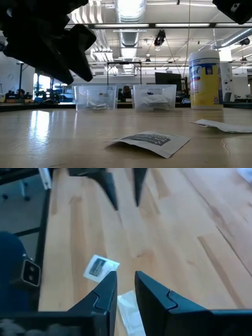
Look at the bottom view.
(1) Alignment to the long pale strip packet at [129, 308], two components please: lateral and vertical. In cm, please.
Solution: right: 1.4, down: 11.6
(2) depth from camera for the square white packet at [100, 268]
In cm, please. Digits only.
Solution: 30.0
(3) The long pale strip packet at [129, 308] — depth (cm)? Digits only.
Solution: 25.1
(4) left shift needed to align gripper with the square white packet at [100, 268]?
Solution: Yes.
